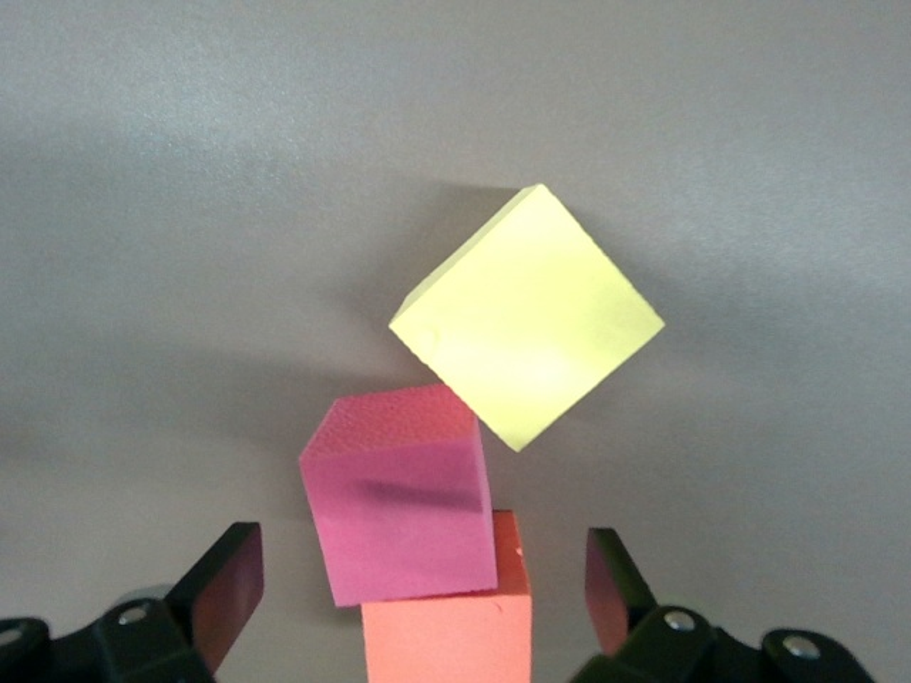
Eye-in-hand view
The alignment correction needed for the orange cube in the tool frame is 0.01 metres to the right and 0.05 metres down.
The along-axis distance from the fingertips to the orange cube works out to 0.03 metres.
